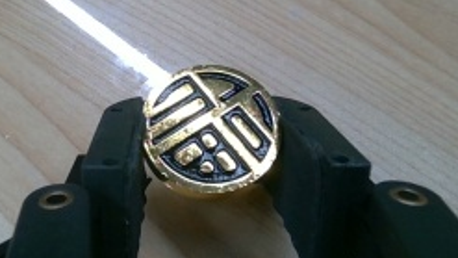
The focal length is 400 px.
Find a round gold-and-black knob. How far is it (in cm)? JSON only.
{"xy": [210, 130], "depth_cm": 8.9}
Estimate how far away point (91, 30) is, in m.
0.14
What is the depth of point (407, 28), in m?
0.14
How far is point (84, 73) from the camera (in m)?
0.14
